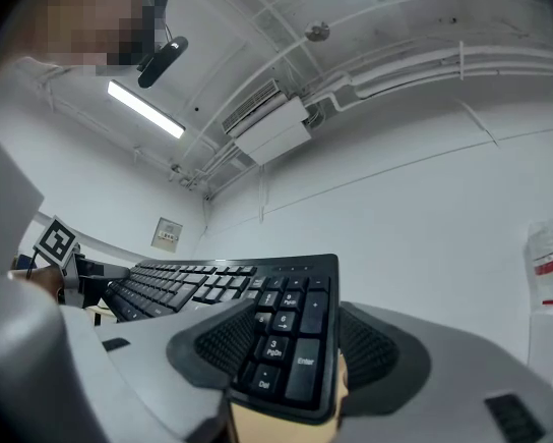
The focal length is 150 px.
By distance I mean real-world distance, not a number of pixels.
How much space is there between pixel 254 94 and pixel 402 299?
88.07 inches

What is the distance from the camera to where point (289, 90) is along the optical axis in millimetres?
1467

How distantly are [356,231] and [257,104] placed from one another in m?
1.593

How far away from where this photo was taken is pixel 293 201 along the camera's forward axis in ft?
5.625

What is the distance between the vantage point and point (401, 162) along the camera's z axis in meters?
1.045

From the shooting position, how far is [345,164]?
1.445m

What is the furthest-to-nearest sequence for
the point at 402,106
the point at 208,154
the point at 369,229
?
the point at 208,154 > the point at 402,106 > the point at 369,229

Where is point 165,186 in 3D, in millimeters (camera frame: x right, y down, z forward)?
(-2166, -672, 2662)

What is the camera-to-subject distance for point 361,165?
1.309 meters

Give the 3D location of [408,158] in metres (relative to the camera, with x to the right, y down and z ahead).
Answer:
(1.128, -0.565, 1.009)

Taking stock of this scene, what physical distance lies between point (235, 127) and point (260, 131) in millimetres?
331

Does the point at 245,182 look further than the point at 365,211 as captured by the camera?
Yes

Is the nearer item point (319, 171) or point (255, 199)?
point (319, 171)

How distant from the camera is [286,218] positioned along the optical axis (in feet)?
5.528

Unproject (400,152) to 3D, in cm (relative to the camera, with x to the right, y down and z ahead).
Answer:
(110.5, -64.6, 107.8)

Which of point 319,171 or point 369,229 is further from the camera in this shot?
point 319,171

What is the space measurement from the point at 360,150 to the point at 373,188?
527 mm

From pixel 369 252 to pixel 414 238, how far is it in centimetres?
33.3

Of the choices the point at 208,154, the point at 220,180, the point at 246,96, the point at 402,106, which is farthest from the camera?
the point at 220,180

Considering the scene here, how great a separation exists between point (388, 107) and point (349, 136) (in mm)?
661

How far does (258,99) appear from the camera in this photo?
1.392m

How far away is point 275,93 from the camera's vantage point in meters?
1.298

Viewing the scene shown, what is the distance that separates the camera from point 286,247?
152.4cm
